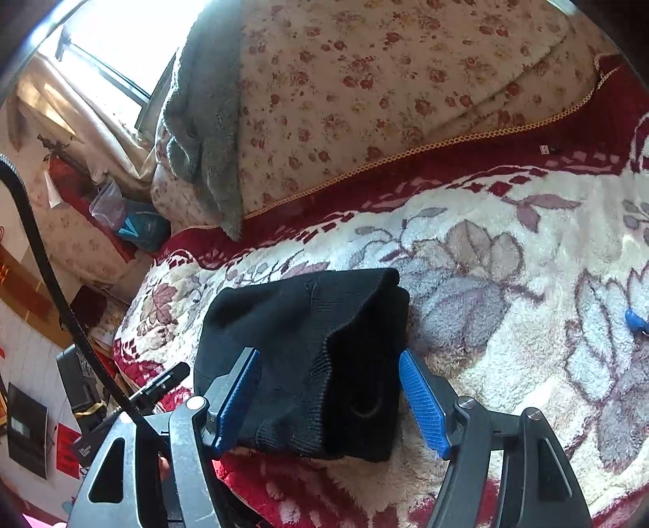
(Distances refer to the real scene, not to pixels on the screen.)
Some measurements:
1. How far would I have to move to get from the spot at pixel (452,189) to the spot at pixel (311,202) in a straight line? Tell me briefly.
About 0.28 m, straight-line.
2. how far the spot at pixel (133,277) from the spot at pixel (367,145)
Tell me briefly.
My estimate is 1.61 m.
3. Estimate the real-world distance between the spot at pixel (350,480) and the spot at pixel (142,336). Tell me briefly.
~0.66 m
